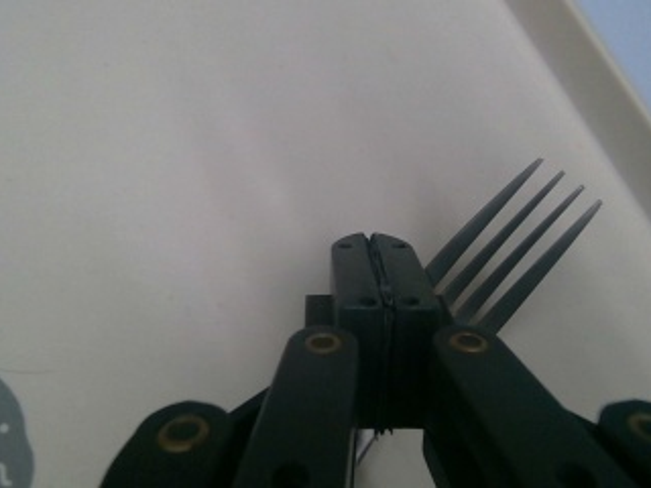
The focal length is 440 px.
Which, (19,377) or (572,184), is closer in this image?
(19,377)

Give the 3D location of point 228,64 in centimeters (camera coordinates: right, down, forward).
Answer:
(-2.8, -5.2, 12.8)

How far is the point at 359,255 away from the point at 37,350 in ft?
0.267

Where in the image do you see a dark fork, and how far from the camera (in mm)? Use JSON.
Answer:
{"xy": [517, 255], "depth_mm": 119}

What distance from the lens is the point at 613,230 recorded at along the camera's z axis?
0.404 feet

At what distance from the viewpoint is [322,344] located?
0.071 metres

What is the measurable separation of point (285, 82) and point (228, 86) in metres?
0.016

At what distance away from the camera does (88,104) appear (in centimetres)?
12.2

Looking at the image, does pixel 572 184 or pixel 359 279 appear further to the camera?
pixel 572 184

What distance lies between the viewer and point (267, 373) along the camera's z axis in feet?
0.356

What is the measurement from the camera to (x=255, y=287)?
0.113m

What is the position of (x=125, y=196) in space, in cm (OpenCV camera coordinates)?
(-5.3, -1.3, 11.6)

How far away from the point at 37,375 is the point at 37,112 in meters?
0.070

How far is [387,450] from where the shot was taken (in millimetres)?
91

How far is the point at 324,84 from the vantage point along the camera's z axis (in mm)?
128

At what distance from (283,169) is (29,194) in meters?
0.067

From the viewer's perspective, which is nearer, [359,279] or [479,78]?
[359,279]

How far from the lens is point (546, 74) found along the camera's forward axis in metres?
0.131
